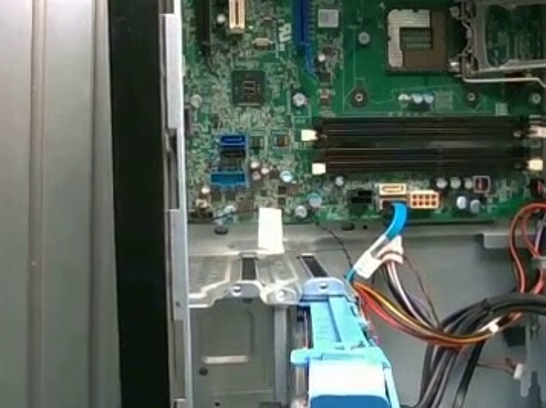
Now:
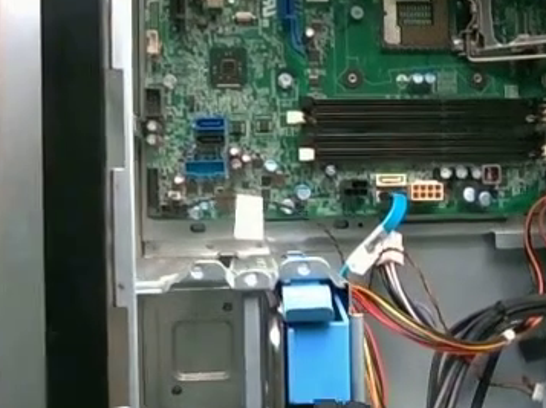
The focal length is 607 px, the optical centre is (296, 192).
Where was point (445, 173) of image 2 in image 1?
[441, 183]
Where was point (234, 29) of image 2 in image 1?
[254, 53]
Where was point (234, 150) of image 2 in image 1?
[254, 164]
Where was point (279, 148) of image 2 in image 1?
[293, 161]
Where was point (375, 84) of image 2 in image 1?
[379, 103]
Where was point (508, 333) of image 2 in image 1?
[492, 327]
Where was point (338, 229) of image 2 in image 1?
[345, 231]
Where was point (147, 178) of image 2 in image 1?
hidden
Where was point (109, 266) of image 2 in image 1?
[168, 289]
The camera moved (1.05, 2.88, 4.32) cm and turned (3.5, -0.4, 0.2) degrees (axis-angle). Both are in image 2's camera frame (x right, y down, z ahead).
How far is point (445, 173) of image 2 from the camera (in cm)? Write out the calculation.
Match in image 1: (441, 183)
Lens distortion: small
Without the rotation = (441, 183) rotated by (-3.5, 0.4, -0.2) degrees = (446, 220)
Disparity in y = 220 − 173 = 47 px
Pixels from centre = 220 − 192 = 28 px
Depth = (focal length × move down − pixels from centre × move ahead) / disparity = (607 × 2.88 − 28 × 4.32) / 47 = (1748.16 − 120.96) / 47 = 1627.2 / 47 = 34.6 cm
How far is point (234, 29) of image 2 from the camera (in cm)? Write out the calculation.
Match in image 1: (254, 53)
Lens distortion: small
Without the rotation = (254, 53) rotated by (-3.5, 0.4, -0.2) degrees = (258, 92)
Disparity in y = 92 − 29 = 63 px
Pixels from centre = 92 − 192 = -100 px
Depth = (focal length × move down − pixels from centre × move ahead) / disparity = (607 × 2.88 − (-100) × 4.32) / 63 = (1748.16 − (-432)) / 63 = 2180.16 / 63 = 34.6 cm
